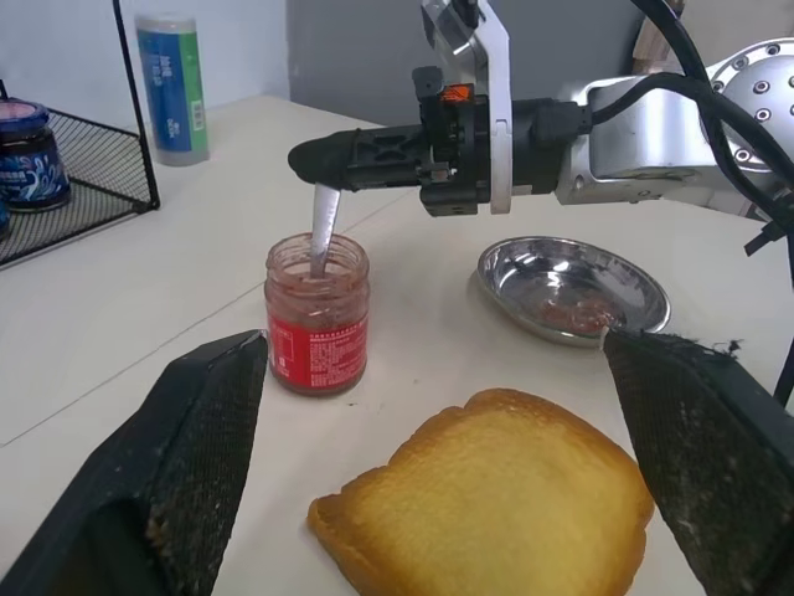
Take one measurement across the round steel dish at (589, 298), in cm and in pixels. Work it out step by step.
Actual size ≈ 13.4 cm
Edge pixels: (478, 261), (665, 324)
Size in the image = √((665 − 478)² + (324 − 261)²) = 197 px
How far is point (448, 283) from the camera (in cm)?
38.3
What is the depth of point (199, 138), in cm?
53.9
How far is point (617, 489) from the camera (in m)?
0.22
